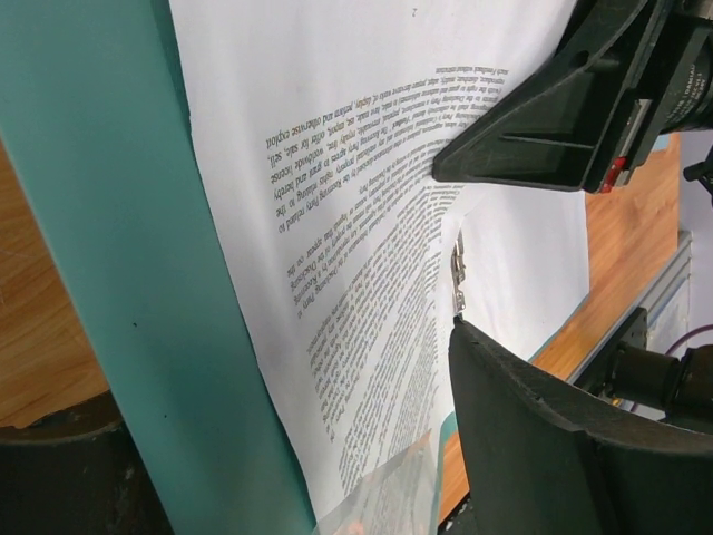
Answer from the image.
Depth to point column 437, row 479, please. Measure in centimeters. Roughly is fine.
I'd say 36 cm.
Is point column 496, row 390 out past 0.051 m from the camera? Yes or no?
Yes.
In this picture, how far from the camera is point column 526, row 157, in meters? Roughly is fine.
0.24 m, roughly.
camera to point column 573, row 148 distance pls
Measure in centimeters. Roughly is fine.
Maybe 24 cm.
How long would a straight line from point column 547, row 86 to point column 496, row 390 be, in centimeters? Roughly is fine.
Somewhere around 17 cm.
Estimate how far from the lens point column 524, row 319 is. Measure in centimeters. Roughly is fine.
Around 42 cm.
